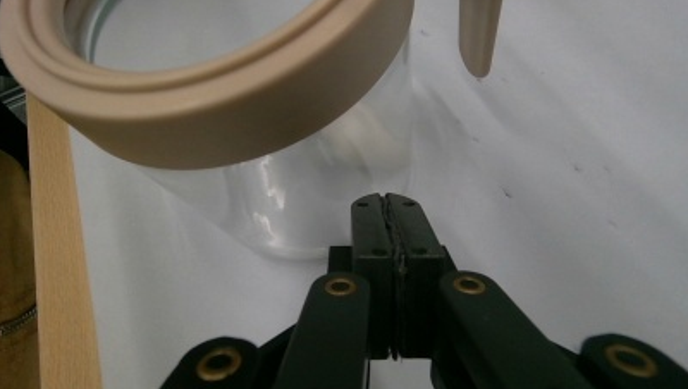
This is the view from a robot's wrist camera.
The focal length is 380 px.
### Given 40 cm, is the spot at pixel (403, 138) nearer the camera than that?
yes

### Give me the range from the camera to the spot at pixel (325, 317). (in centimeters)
Around 6.2 cm.

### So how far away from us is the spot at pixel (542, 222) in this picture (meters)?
The camera is 0.130 m from the spot at pixel (542, 222).

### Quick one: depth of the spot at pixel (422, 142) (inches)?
The camera is 5.9 in from the spot at pixel (422, 142).

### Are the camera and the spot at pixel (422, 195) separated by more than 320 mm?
no

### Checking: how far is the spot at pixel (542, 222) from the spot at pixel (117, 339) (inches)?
Close to 6.3 in.

